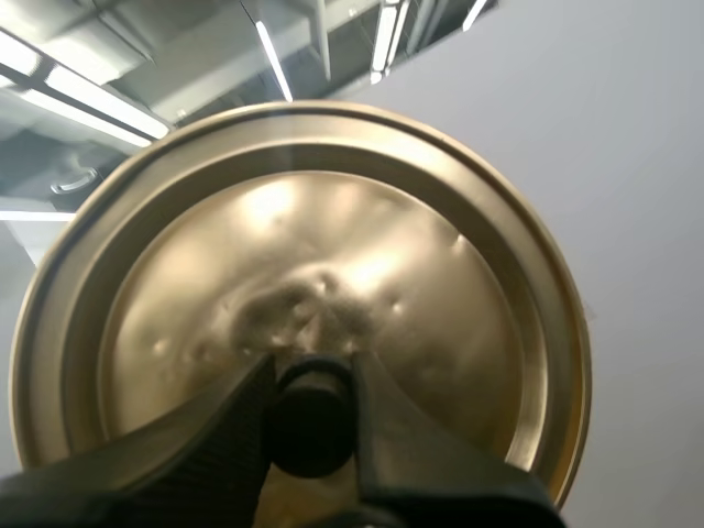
How much farther than the spot at pixel (457,307) is the spot at pixel (650,351) from the camera? [centimeters] Digits only. Answer: 29.9
How long would a straight line from the lid at (331,243) to the spot at pixel (457,307) be? [centimeters] Digits only. Answer: 4.6
How distant is the spot at pixel (152,323) from the spot at pixel (250,128)? [centimeters] Digits only. Answer: 7.0
How far back from the lens is the lid at (331,243)? [centimeters] Digits only. Answer: 13.9
What distance separates the spot at pixel (163,362) from the camera? [centimeters] Digits only. Answer: 13.7
What distance is the spot at pixel (468,289) from the camera at? [centimeters] Digits only. Answer: 14.0
At what distance from the camera does the spot at pixel (152,323) appear? [centimeters] Digits only. Answer: 13.7
Estimate how far from the lens the spot at pixel (250,128) is. [centimeters] Digits only. Answer: 13.2
